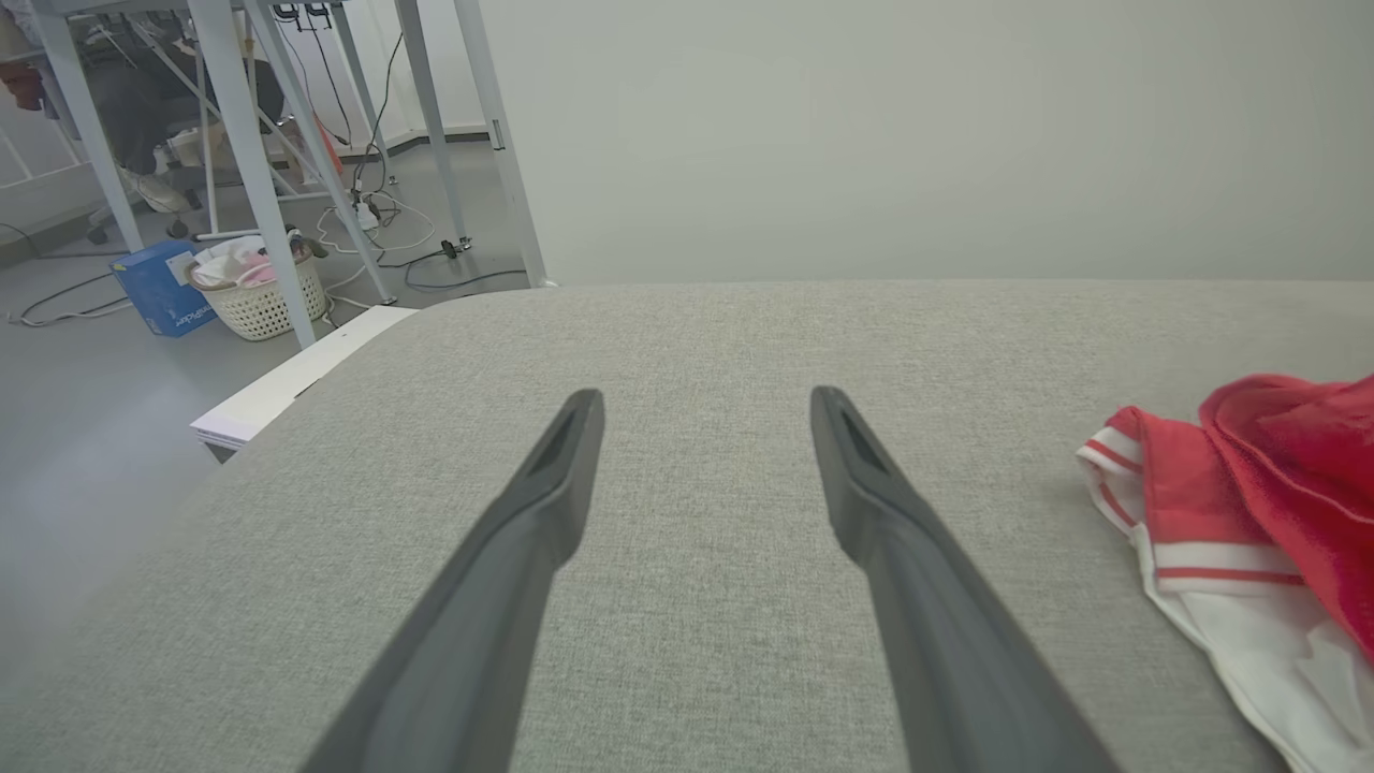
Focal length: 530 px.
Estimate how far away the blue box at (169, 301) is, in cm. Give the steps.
Actual size: about 21.5 cm
Opposite edges: (149, 247), (182, 334)
Size in pixels = sqrt((182 - 149)^2 + (334 - 247)^2) = 93 px
Depth = focal length * actual size / size in pixels = 530 * 21.5 / 93 = 122.5 cm
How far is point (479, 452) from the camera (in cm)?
28.3
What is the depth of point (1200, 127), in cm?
48.6
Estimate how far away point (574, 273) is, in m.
0.730
